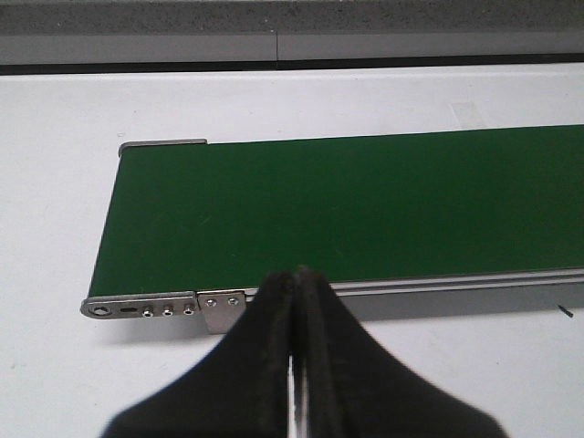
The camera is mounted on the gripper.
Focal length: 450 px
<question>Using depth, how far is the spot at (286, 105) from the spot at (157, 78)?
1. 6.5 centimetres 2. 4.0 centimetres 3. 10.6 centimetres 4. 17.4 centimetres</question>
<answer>4. 17.4 centimetres</answer>
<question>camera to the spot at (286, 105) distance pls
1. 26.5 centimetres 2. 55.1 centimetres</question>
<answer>2. 55.1 centimetres</answer>
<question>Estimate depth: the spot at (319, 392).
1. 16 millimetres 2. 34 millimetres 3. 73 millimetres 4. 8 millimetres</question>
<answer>3. 73 millimetres</answer>
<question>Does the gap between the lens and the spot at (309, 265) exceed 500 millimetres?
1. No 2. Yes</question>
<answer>1. No</answer>
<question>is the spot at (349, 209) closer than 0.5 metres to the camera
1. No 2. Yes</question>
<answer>2. Yes</answer>
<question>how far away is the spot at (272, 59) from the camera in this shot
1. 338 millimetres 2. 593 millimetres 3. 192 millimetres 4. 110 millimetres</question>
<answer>2. 593 millimetres</answer>
